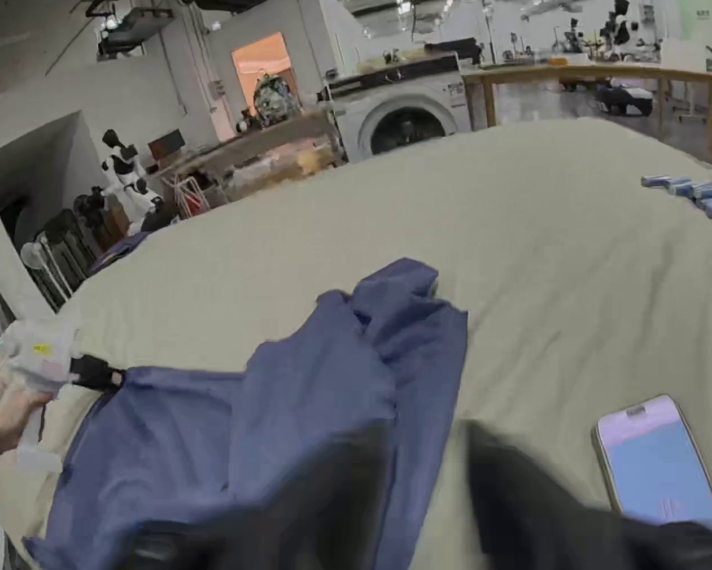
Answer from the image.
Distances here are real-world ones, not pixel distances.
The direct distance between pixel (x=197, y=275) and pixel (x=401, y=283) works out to 18.9 in.
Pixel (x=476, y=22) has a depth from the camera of 212.1 in.
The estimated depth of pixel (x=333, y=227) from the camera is 23.2 in.
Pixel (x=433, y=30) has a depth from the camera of 229.2 in.
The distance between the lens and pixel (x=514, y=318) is 11.0 in.
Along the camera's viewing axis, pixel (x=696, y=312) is 7.1 in out.
